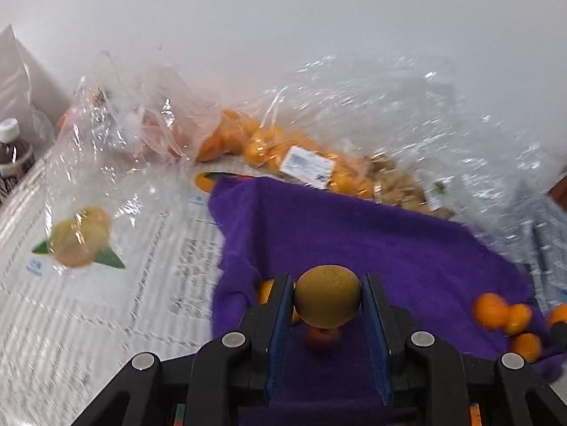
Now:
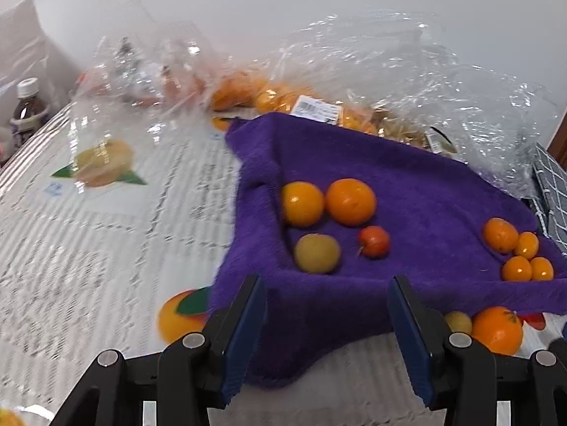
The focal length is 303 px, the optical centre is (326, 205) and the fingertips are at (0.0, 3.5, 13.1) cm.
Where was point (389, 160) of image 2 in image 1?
[382, 225]
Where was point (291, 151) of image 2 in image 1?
[277, 223]
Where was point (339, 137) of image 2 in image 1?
[329, 204]
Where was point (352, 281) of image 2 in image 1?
[322, 406]
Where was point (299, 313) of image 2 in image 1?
out of view
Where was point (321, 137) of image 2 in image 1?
[310, 205]
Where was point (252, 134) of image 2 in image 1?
[235, 206]
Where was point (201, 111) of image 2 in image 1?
[184, 166]
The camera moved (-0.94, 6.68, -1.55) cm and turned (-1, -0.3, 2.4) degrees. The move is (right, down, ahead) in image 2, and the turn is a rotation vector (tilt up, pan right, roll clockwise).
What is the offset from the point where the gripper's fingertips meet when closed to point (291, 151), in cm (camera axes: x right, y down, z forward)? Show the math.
In image 1: (277, 223)
Lens distortion: small
Corrected for the turn = (277, 223) rotated by (1, 0.3, -2.4) degrees = (279, 220)
Parallax in y = 220 − 151 = 69 px
Pixels from centre = 220 − 205 = 15 px
Depth = (focal length × move down − pixels from centre × move ahead) / parallax = (303 × 6.68 − 15 × (-1.55)) / 69 = (2024.04 − (-23.25)) / 69 = 2047.29 / 69 = 29.7 cm
Right of the camera = (x − centre x) × depth / focal length = (291 − 326) × 29.7 / 303 = -3.4 cm
Down from the camera = (y − centre y) × depth / focal length = (151 − 205) × 29.7 / 303 = -5.3 cm
Offset = (right, down, depth) − fingertips = (-3.4, -5.3, 29.7) − (0.0, 3.5, 13.1) = (-3.4, -8.8, 16.6) cm
Between the fingers? no
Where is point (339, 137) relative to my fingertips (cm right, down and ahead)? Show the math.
In image 1: (329, 204)
Lens distortion: small
Corrected for the turn = (329, 204) rotated by (1, 0.3, -2.4) degrees = (330, 199)
Parallax in y = 199 − 137 = 62 px
Pixels from centre = 199 − 205 = -6 px
Depth = (focal length × move down − pixels from centre × move ahead) / parallax = (303 × 6.68 − (-6) × (-1.55)) / 62 = (2024.04 − 9.3) / 62 = 2014.74 / 62 = 32.5 cm
Right of the camera = (x − centre x) × depth / focal length = (339 − 326) × 32.5 / 303 = 1.4 cm
Down from the camera = (y − centre y) × depth / focal length = (137 − 205) × 32.5 / 303 = -7.3 cm
Offset = (right, down, depth) − fingertips = (1.4, -7.3, 32.5) − (0.0, 3.5, 13.1) = (1.4, -10.8, 19.4) cm
Between the fingers? no
